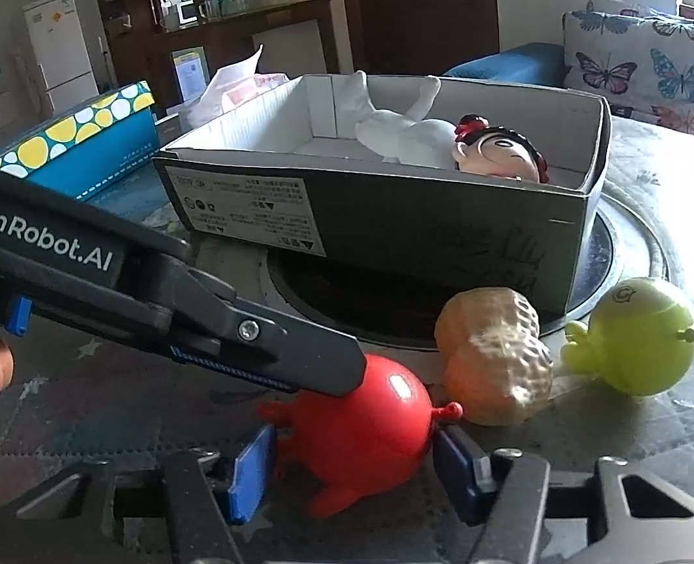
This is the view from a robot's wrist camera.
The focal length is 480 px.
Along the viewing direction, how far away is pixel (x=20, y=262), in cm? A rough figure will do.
8
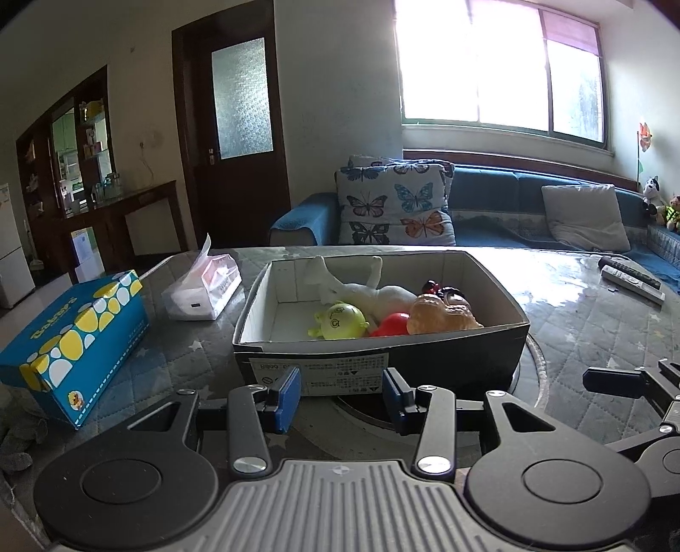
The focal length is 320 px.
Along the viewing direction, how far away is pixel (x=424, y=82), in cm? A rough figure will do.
214
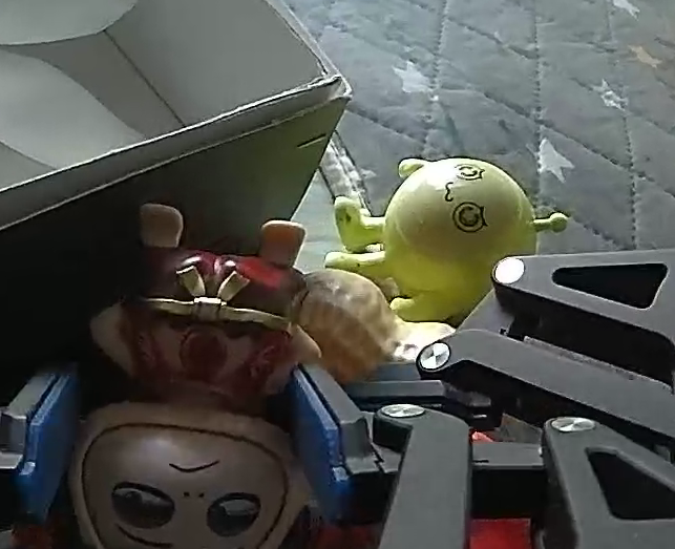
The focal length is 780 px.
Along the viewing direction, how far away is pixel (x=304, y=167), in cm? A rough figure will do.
23
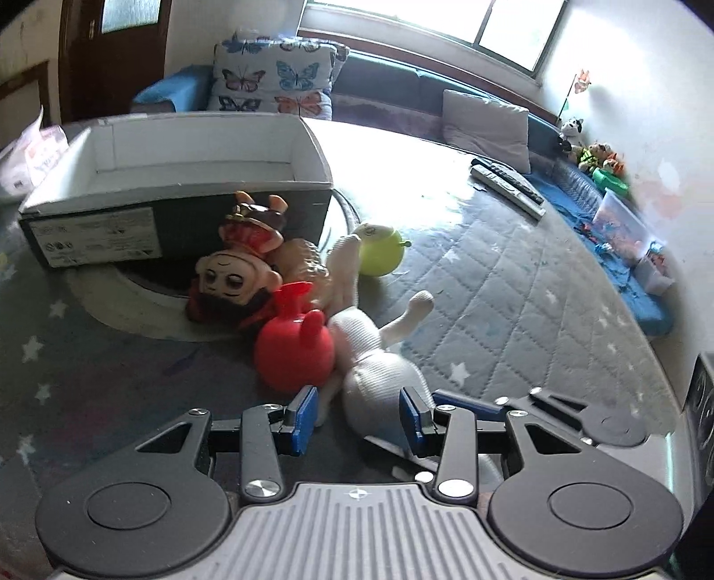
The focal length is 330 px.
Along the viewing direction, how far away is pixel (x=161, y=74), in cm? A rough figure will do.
134
